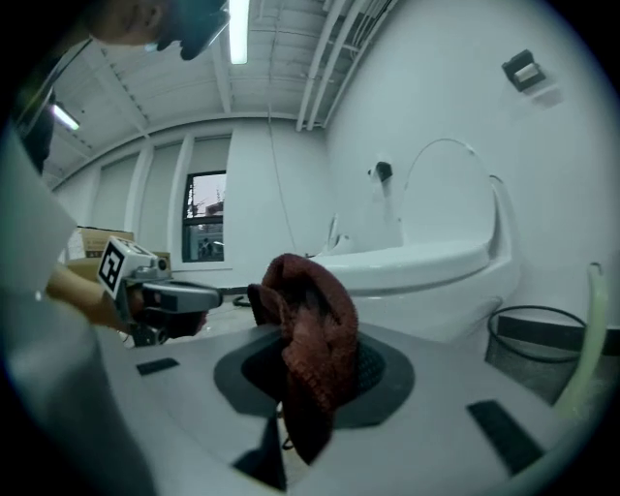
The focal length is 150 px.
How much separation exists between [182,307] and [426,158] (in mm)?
791

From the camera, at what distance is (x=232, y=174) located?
71.00 inches

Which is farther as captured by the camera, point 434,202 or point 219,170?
point 219,170

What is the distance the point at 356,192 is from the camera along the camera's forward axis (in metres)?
1.49

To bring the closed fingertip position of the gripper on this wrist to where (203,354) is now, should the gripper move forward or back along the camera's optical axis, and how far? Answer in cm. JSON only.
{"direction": "back", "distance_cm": 5.9}

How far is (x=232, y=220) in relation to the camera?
176.0cm

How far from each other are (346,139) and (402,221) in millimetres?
1598

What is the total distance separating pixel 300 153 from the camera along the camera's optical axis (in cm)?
206.7

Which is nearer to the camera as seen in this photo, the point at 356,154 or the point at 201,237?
the point at 356,154

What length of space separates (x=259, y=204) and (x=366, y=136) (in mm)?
1519

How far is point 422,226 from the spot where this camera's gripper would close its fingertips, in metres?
0.54

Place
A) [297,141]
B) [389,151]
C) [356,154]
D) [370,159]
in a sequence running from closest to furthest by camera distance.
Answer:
[389,151], [370,159], [356,154], [297,141]

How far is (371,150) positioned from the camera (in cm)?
117.0

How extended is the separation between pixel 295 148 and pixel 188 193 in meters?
1.85

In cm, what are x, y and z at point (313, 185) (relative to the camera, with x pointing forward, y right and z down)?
(206.3, -1.4, -89.3)

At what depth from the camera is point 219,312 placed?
3.681ft

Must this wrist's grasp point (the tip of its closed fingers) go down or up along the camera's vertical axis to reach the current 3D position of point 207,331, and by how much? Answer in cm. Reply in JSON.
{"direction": "down", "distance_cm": 51.5}

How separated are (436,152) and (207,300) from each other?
0.75m

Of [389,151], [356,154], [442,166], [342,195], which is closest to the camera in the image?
[442,166]

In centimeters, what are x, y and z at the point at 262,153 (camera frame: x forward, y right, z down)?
(192.8, -79.0, -139.9)

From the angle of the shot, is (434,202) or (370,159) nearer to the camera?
(434,202)

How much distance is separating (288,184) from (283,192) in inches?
5.59

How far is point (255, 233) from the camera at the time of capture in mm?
1820

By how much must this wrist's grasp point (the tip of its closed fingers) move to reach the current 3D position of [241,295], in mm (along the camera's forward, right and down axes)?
(1454, -843, 532)

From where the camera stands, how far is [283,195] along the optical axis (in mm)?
1953

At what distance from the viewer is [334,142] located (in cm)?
186.3

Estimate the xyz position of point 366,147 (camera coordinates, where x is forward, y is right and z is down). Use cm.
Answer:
(122.9, 51.1, -96.2)
